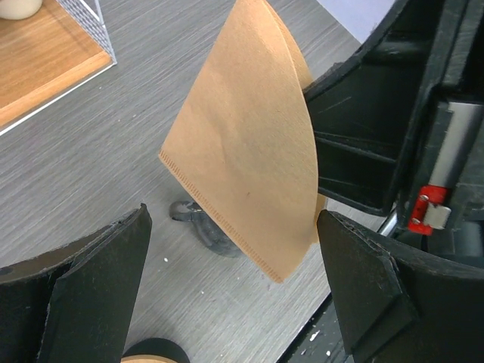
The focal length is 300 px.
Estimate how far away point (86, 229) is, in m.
0.367
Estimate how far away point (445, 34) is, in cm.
8.8
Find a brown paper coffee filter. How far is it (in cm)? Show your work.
Pixel: (239, 147)
Edge pixels: (187, 98), (316, 164)
Size in the image = √((316 − 187)² + (164 − 98)²) = 145 px
Real size ≈ 7.4 cm
Distance from the camera = focal length × real size / size in the image = 300 × 7.4 / 145 = 15.3 cm
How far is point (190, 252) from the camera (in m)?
0.386
